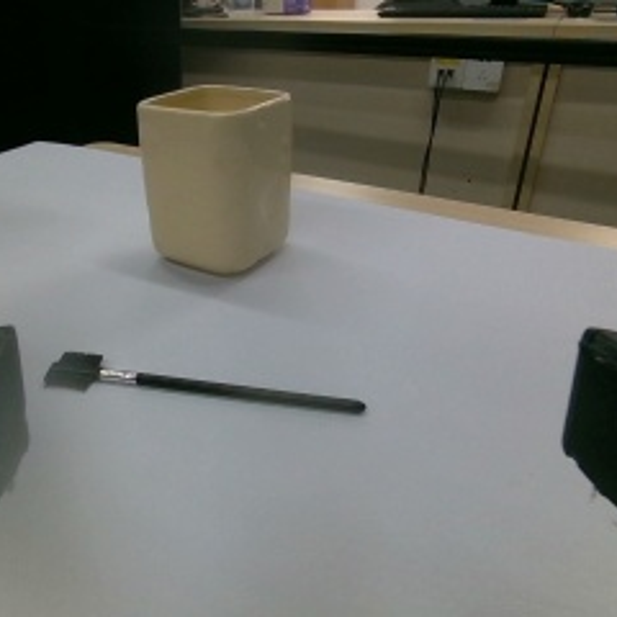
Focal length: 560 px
### Does the cup at (214, 129) need to move down or up in the image so that it reaches the small black brush at (75, 371)? Answer in JSON.
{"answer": "down"}

### I'm curious, is the cup at (214, 129) narrower than 8 inches? Answer in JSON.
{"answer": true}

### Horizontally in the photo, is the path from the cup at (214, 129) to the small black brush at (75, 371) to the right or to the left? Answer in JSON.
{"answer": "left"}

